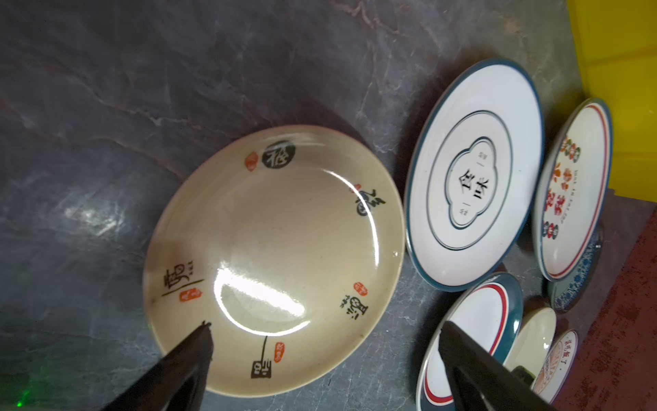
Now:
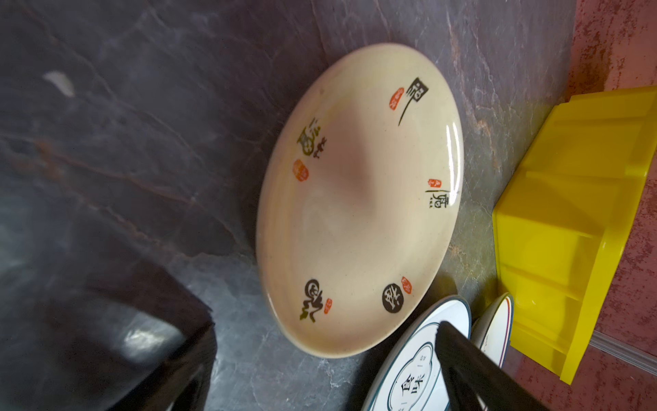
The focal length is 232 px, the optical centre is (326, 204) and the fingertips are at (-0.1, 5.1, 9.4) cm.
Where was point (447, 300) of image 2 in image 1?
[493, 63]
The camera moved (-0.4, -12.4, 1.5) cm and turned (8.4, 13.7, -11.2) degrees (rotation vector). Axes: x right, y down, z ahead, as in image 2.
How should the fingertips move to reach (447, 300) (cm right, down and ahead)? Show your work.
Match in image 1: (493, 63)
Lens distortion: small, but non-square pixels can throw off triangulation
Depth ~ 19.6 cm
Right of the camera ~ 10.2 cm
Down from the camera ~ 7.7 cm
Offset = (right, down, depth) - fingertips = (10.2, 7.7, 19.6) - (-0.1, 5.1, 9.4) = (10.3, 2.6, 10.2) cm
Would closing now pinch that exact spot? no
